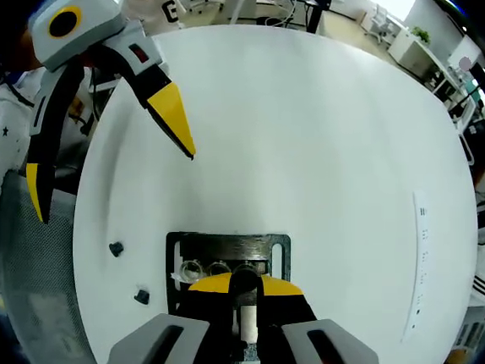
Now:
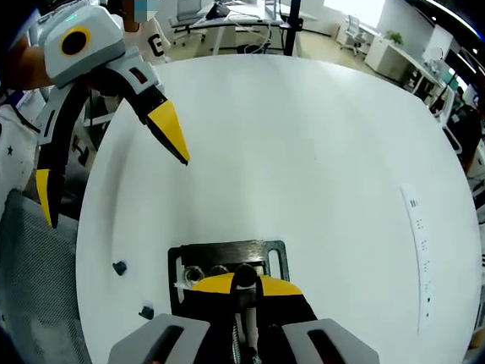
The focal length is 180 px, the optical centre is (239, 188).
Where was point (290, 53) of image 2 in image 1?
[313, 31]
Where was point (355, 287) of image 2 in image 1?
[352, 291]
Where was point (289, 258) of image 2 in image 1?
[292, 255]
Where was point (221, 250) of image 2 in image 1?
[223, 243]
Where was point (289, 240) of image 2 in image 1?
[294, 236]
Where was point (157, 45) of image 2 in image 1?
[171, 11]
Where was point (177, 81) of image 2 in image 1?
[189, 49]
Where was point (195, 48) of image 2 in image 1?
[212, 16]
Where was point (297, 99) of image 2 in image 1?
[319, 81]
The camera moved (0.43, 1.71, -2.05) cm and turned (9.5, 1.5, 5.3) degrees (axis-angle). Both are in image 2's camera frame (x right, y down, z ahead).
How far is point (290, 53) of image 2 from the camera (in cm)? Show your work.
Match in image 1: (313, 31)
Lens distortion: too large to triangulate
Depth ≈ 51.0 cm
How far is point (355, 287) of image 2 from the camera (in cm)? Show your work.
Match in image 1: (352, 291)
Lens distortion: too large to triangulate
Depth ≈ 17.2 cm
